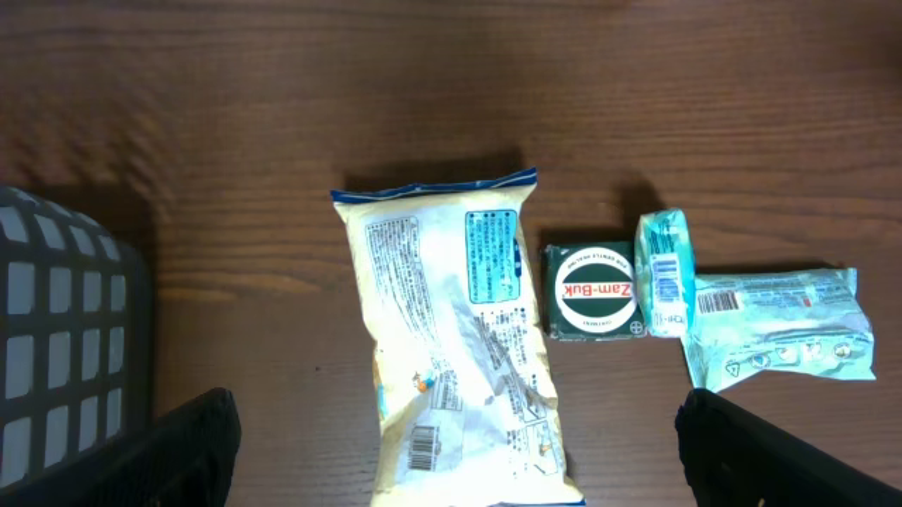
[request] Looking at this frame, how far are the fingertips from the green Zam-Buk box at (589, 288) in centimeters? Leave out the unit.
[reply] 22.1
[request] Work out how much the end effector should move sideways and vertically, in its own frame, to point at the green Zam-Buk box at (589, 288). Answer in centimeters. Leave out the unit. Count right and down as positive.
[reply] [8.8, 7.8]
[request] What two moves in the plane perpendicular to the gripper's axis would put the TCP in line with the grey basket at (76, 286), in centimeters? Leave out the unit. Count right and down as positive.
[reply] [-19.5, 4.6]
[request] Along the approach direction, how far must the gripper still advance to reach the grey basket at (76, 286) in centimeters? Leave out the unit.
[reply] 13.2
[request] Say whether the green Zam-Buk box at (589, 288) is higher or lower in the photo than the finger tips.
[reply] higher
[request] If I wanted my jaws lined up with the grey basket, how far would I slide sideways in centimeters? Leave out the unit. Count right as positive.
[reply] -19.5
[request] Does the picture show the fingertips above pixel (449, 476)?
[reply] yes
